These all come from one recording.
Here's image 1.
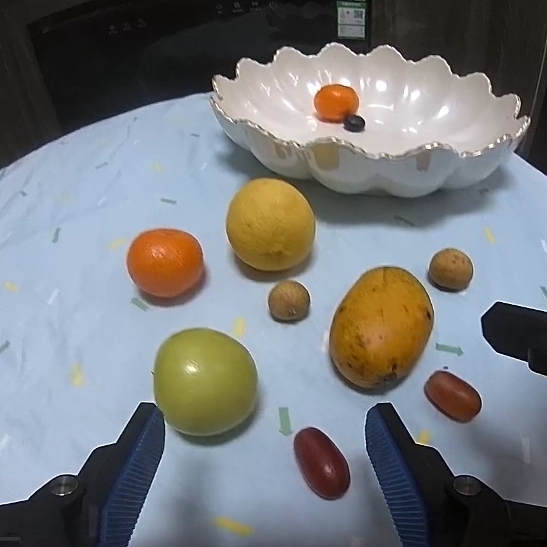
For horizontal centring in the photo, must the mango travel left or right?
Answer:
left
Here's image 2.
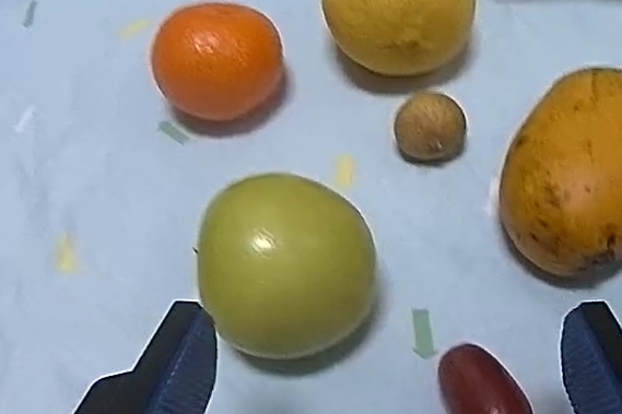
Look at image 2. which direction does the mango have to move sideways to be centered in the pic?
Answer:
left
